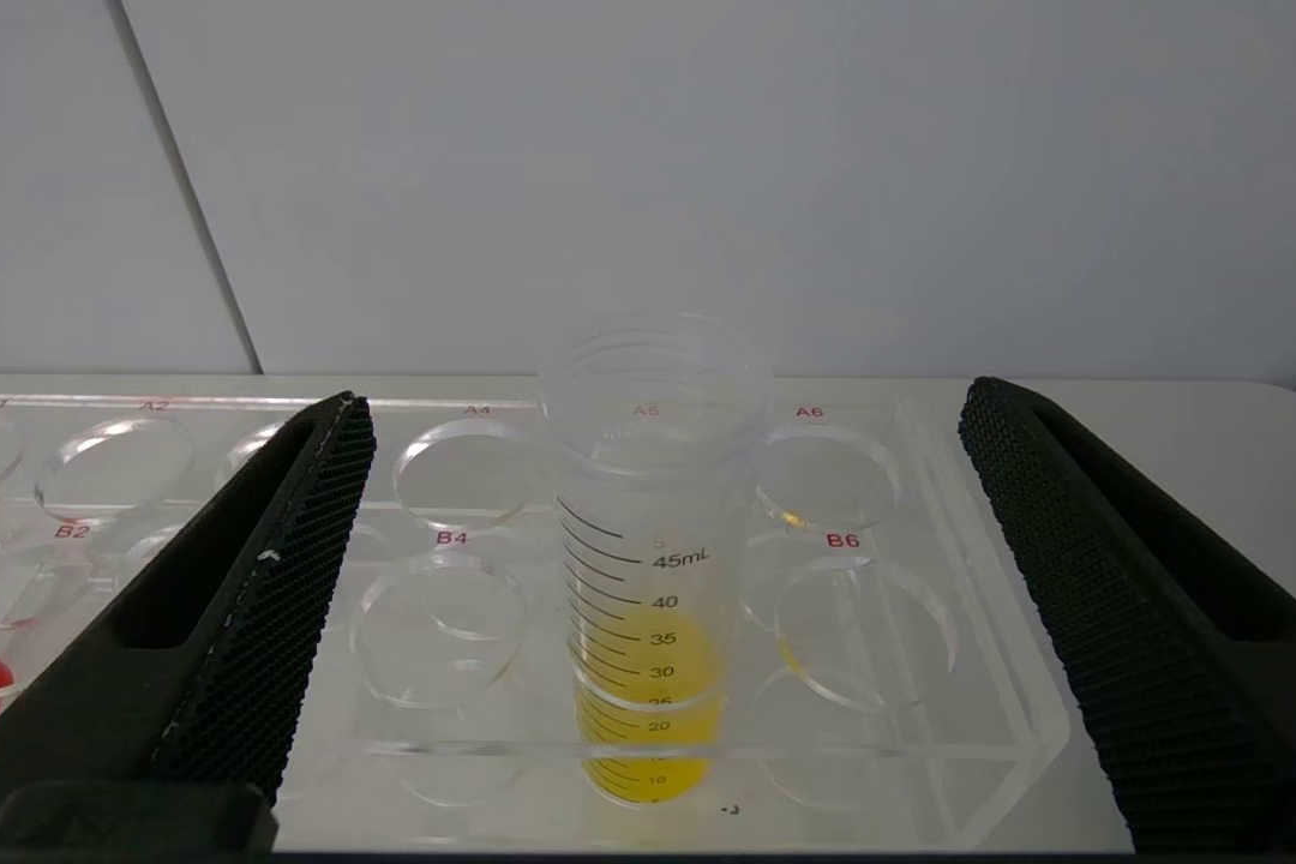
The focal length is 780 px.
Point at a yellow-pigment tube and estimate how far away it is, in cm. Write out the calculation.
Position in the image: (648, 564)
Opposite edges: (556, 531), (744, 531)
Size in the image = 744 - 556 = 188 px
Physical size ≈ 2.7 cm
Distance from the camera = focal length * physical size / size in the image = 780 * 2.7 / 188 = 11.2 cm
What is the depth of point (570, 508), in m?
0.107
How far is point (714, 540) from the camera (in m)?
0.107
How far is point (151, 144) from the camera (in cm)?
23.6
